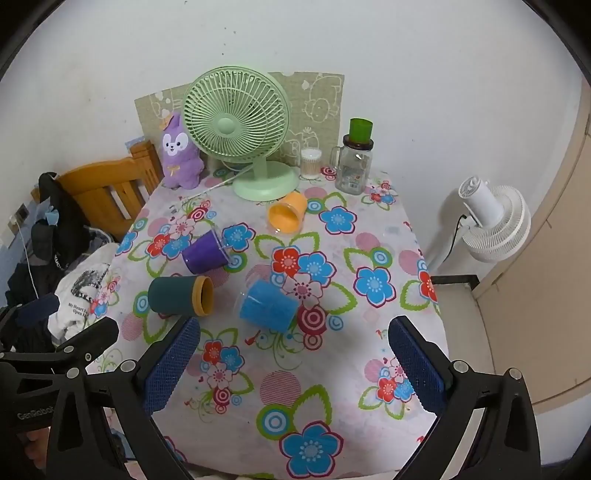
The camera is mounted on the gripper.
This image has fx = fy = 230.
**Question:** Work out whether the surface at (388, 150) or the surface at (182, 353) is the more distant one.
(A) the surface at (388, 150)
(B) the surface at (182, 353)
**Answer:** A

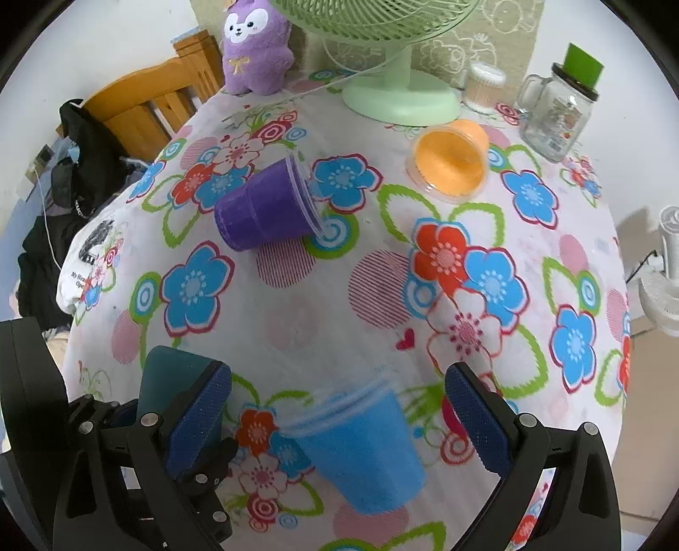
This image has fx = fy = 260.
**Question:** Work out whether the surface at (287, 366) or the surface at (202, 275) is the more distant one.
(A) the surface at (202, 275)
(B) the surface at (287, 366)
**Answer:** A

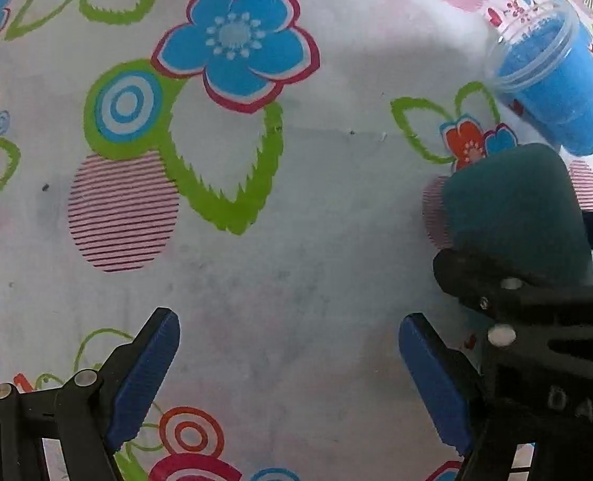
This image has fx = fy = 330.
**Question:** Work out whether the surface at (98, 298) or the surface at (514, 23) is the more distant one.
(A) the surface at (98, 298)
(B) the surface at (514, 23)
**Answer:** B

